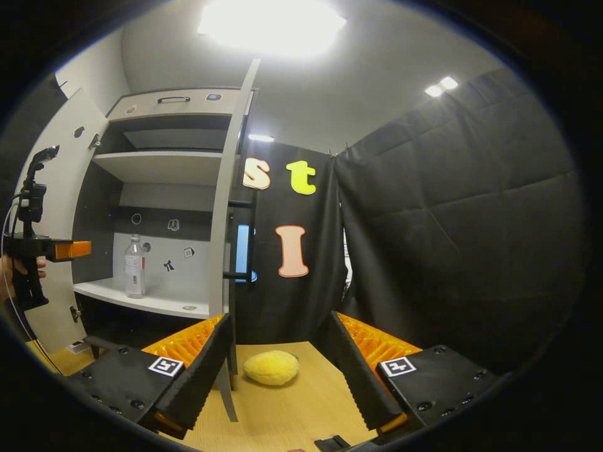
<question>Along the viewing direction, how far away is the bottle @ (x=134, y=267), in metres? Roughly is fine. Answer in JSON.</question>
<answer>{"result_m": 0.40}</answer>
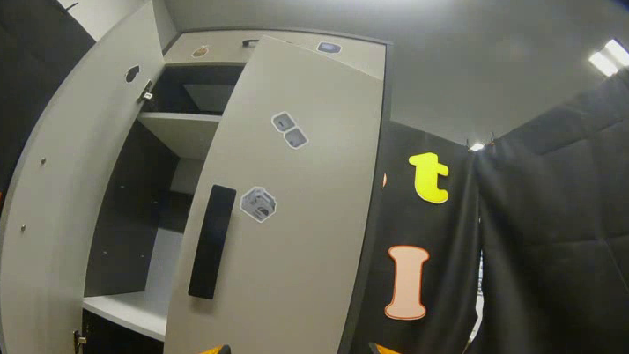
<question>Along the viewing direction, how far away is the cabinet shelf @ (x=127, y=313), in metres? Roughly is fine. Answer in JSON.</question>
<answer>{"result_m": 0.41}</answer>
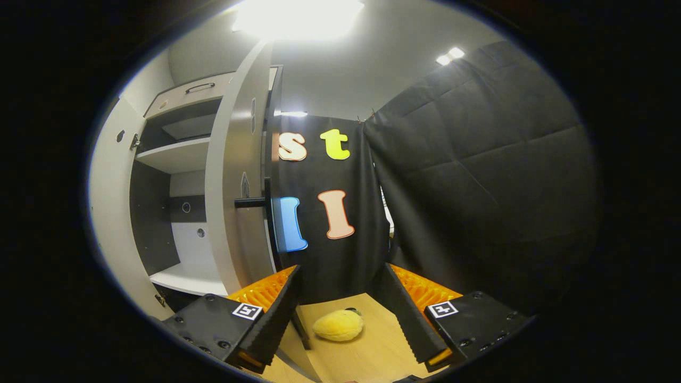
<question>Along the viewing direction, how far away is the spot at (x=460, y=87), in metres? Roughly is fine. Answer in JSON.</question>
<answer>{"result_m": 0.50}</answer>
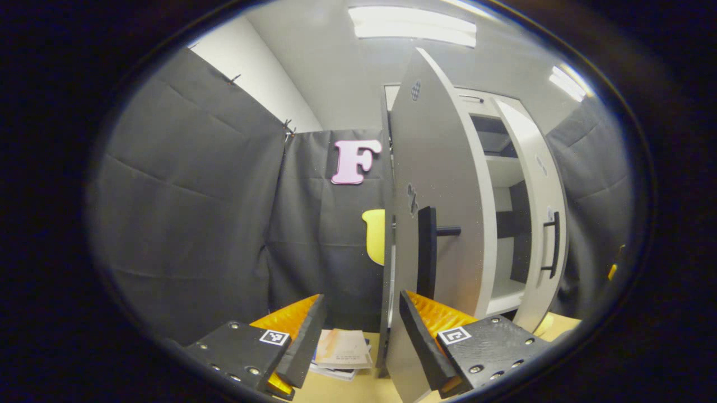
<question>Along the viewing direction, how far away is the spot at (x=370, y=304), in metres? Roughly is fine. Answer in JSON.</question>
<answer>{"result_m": 0.75}</answer>
